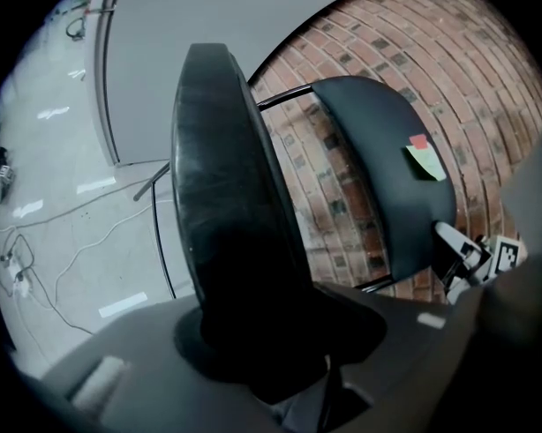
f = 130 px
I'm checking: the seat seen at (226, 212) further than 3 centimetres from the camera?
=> Yes.
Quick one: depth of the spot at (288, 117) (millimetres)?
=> Depth: 385 millimetres.
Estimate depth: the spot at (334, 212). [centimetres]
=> Roughly 36.5 centimetres from the viewpoint.
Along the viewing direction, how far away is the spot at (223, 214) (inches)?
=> Around 3.0 inches.
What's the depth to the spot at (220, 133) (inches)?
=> I'd estimate 3.2 inches.
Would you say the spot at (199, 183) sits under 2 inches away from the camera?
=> No.
